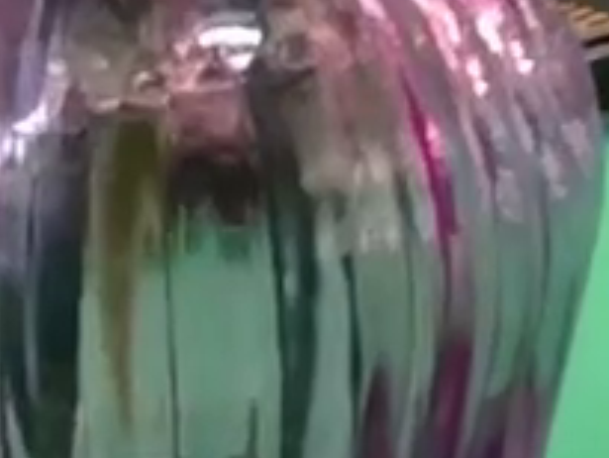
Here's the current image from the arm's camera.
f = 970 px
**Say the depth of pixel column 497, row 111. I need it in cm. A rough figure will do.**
~7 centimeters

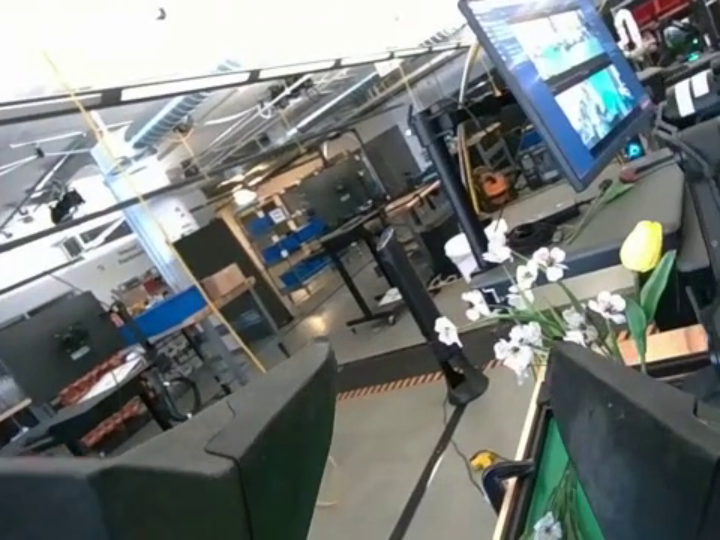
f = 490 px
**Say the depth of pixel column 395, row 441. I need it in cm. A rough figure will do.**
~256 centimeters

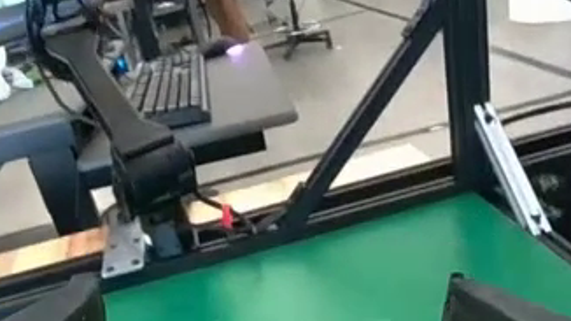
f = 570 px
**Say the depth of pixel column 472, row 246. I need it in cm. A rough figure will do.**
~58 centimeters

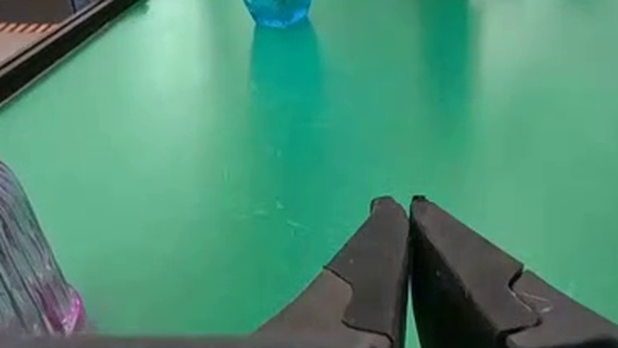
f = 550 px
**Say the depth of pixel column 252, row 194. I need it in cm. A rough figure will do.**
~33 centimeters

